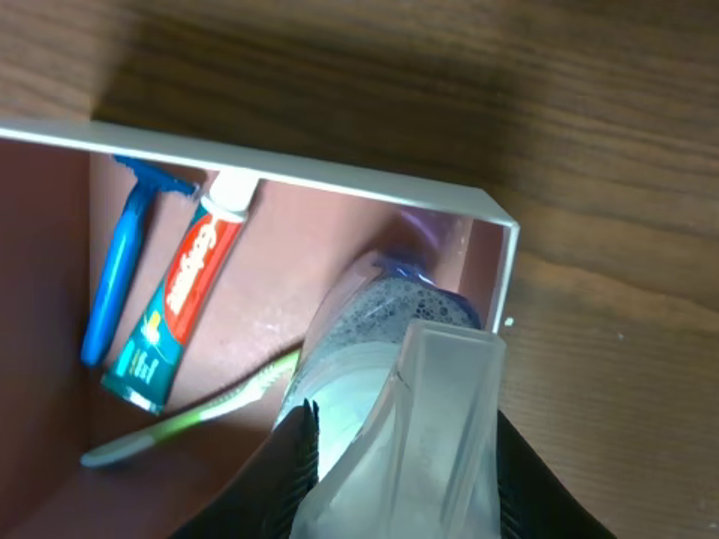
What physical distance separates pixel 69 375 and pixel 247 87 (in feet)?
0.554

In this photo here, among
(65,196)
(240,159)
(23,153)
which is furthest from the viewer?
(65,196)

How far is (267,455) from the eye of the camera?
0.239 ft

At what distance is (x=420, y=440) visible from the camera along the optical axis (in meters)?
0.073

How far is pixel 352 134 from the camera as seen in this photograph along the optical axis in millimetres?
222

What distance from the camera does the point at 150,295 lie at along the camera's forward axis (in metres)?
0.253

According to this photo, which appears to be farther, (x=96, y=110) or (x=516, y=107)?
(x=96, y=110)

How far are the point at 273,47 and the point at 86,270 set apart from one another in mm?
144

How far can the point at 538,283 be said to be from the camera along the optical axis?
0.751ft

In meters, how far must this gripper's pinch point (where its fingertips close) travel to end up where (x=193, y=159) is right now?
0.107

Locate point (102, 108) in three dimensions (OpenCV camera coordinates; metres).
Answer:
(-0.119, -0.075, 0.233)

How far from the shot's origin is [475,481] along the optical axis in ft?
0.235

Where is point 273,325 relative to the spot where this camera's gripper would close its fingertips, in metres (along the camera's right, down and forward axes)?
(-0.050, -0.006, 0.155)

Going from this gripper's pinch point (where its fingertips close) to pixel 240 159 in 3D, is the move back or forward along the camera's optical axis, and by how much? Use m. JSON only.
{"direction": "forward", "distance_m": 0.080}

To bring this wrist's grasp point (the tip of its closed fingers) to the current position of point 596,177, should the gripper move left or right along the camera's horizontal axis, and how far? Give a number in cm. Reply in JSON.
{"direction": "right", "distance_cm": 10.1}

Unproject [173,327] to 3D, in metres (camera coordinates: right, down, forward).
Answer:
(-0.089, 0.028, 0.241)

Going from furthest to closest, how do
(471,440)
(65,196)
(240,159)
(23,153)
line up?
(65,196) → (23,153) → (240,159) → (471,440)

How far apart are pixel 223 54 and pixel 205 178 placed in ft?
0.183

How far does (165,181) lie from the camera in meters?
0.226

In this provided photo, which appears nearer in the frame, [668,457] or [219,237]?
[219,237]

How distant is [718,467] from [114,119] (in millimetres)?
351

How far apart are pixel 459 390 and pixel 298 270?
0.561 feet

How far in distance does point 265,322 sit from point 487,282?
128 millimetres

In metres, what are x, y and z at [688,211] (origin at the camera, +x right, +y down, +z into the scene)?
(0.151, -0.026, 0.211)

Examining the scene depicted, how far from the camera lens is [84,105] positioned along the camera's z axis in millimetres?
234

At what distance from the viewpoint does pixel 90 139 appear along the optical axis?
15.8 centimetres

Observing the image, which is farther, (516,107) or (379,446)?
(516,107)
